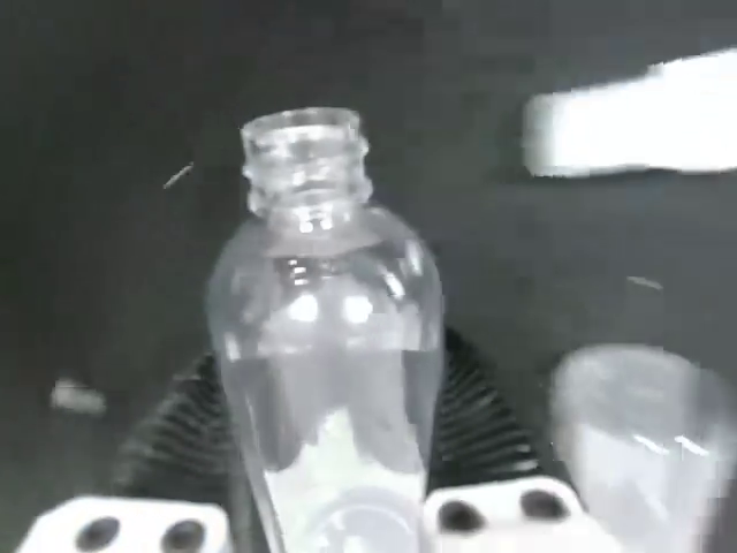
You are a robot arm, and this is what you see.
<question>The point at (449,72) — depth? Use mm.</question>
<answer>105</answer>
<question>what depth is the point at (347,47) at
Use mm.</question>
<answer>103</answer>
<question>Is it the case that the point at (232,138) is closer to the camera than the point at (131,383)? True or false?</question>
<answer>true</answer>
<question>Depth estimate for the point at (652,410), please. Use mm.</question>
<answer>146</answer>
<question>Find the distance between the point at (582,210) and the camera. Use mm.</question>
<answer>120</answer>
